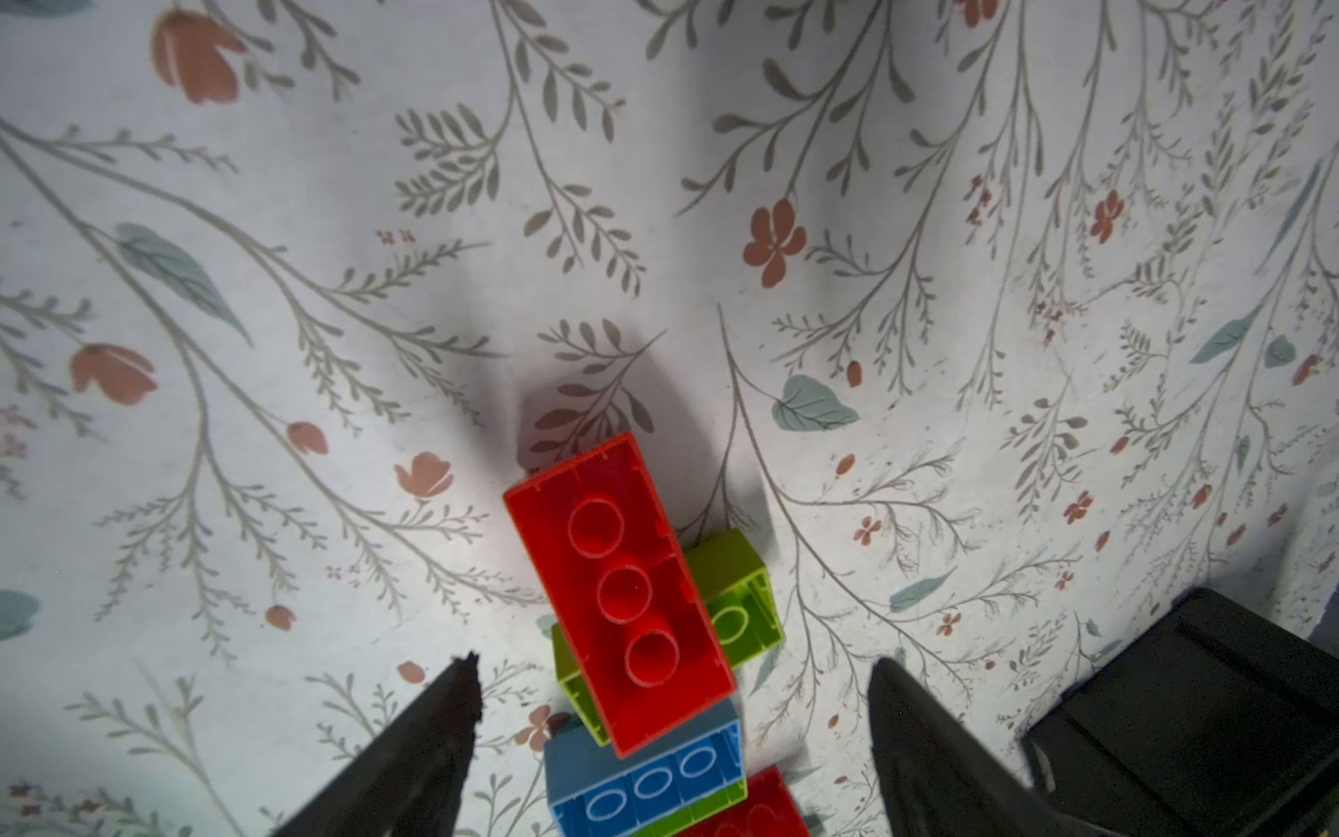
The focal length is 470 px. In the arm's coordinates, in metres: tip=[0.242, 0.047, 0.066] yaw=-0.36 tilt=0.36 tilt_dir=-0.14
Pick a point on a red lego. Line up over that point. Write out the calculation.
Red lego: at (588, 513)
Going straight down, the gripper lands at: (644, 620)
Gap right in the picture ≈ -0.008 m
Gap up in the picture ≈ 0.022 m
Picture right, in the arm's axes = (cos(yaw), sin(yaw)) = (cos(-0.36), sin(-0.36)) = (0.936, -0.352)
Picture up, in the arm's axes = (-sin(yaw), cos(yaw)) = (0.352, 0.936)
Move = gap right × picture right + gap up × picture up = -0.008 × (0.936, -0.352) + 0.022 × (0.352, 0.936) = (0.000, 0.023) m
Target = tip + move = (0.242, 0.047) + (0.000, 0.023) = (0.242, 0.070) m
Length of the move = √(0.000² + 0.023²) = 0.023 m
Lined up before the move (within 0.02 m)? 0.023 ≥ 0.02, so no
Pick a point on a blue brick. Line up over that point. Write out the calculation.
Blue brick: at (611, 794)
Going straight down, the gripper lands at: (644, 620)
Gap right in the picture ≈ -0.008 m
Gap up in the picture ≈ -0.081 m
Picture right, in the arm's axes = (cos(yaw), sin(yaw)) = (cos(-0.36), sin(-0.36)) = (0.936, -0.352)
Picture up, in the arm's axes = (-sin(yaw), cos(yaw)) = (0.352, 0.936)
Move = gap right × picture right + gap up × picture up = -0.008 × (0.936, -0.352) + (-0.081) × (0.352, 0.936) = (-0.036, -0.073) m
Target = tip + move = (0.242, 0.047) + (-0.036, -0.073) = (0.206, -0.026) m
Length of the move = √((-0.036)² + (-0.073)²) = 0.081 m
Lined up before the move (within 0.02 m)? 0.081 ≥ 0.02, so no
